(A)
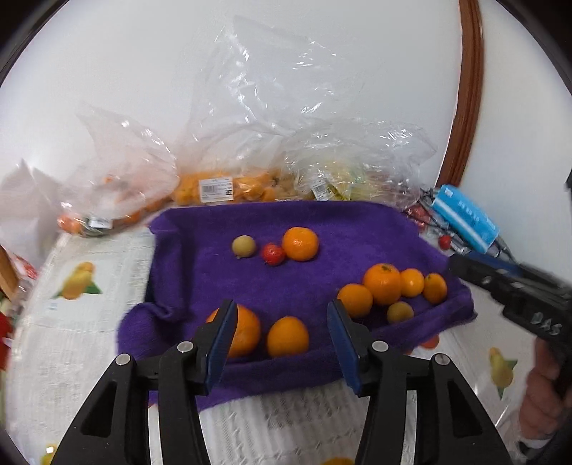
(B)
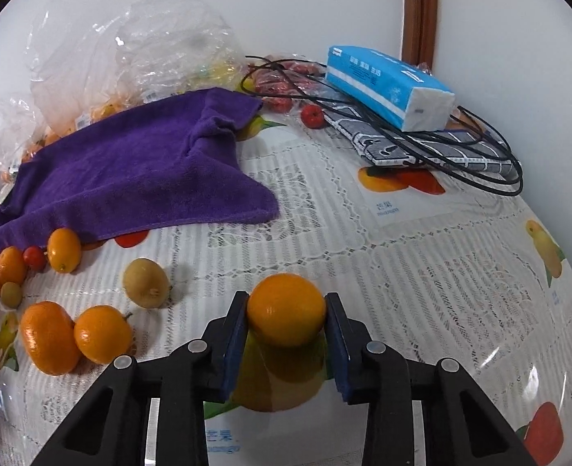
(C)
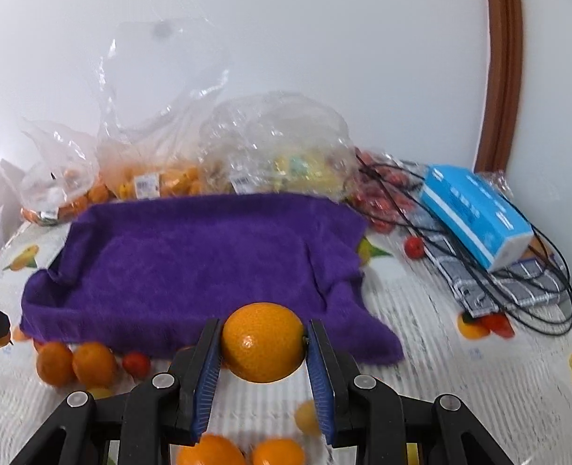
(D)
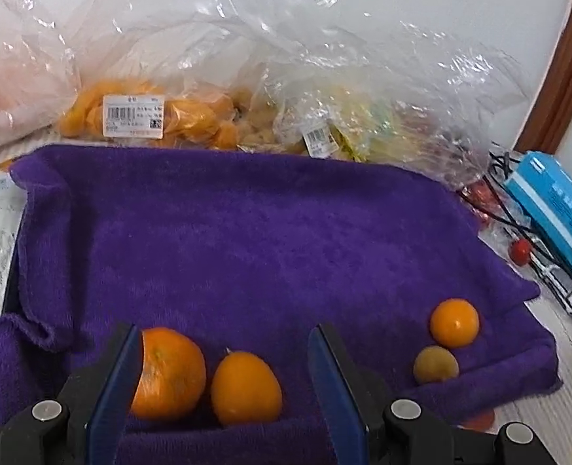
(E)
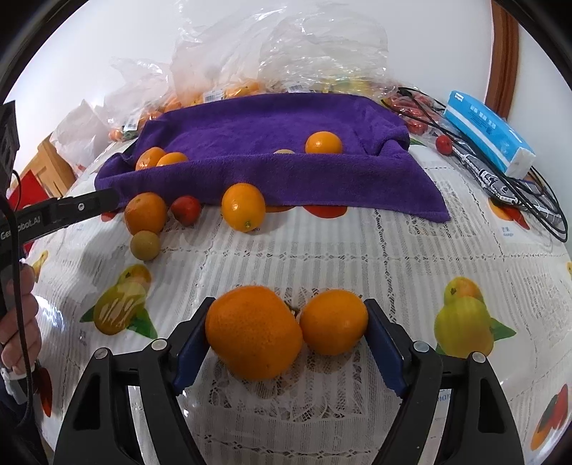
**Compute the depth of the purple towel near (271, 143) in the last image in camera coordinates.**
233 mm

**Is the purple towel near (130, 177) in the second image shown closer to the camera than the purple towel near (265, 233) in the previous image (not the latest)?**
yes

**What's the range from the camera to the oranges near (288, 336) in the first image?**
149 mm

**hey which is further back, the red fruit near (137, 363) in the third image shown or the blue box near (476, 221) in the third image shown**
the blue box

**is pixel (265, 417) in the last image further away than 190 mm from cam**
no

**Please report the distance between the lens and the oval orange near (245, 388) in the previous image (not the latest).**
164 mm

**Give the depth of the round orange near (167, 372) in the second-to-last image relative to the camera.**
154 mm

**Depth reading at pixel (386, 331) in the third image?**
219 mm

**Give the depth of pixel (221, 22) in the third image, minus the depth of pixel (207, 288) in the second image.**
253 mm

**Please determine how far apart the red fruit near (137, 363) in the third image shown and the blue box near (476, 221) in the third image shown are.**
378 mm

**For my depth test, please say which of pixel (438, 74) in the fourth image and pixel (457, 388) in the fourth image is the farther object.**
pixel (438, 74) in the fourth image

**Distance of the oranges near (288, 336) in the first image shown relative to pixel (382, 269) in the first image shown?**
115 mm

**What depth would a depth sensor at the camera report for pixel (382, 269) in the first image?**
199 mm

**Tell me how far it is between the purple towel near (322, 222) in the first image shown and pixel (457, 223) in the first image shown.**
291 mm

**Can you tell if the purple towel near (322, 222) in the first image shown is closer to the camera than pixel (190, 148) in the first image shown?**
no

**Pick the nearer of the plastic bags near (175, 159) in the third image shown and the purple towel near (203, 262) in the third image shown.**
the purple towel

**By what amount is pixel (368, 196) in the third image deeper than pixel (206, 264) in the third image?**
73 mm

